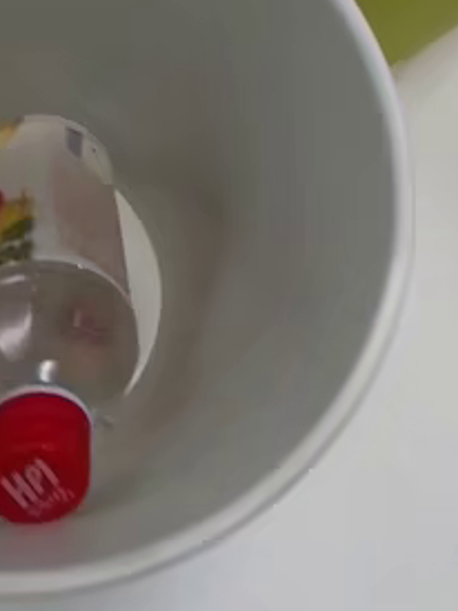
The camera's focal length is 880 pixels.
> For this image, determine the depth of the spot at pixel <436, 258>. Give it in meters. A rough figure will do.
0.51 metres.
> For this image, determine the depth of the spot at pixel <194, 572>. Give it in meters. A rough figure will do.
0.45 metres.
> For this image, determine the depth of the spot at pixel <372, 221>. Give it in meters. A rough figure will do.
0.27 metres.
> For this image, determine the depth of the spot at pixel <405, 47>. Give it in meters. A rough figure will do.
0.47 metres.
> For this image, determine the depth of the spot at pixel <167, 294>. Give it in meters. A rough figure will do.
0.42 metres.
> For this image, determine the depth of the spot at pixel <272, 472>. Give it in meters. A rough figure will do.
0.24 metres.
